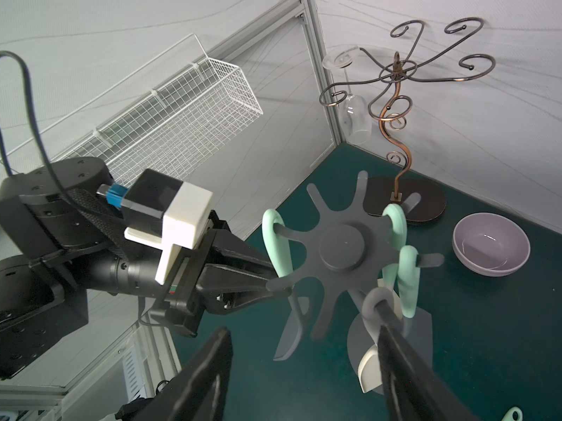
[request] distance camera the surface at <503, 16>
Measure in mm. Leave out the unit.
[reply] 302
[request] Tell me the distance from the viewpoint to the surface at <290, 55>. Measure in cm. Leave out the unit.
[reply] 58.1
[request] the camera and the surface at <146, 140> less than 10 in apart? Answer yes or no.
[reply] no
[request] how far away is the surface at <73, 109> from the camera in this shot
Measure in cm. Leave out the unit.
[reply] 41.8
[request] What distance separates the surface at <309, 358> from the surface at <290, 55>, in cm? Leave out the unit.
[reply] 64.8
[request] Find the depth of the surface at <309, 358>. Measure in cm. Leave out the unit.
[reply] 48.3
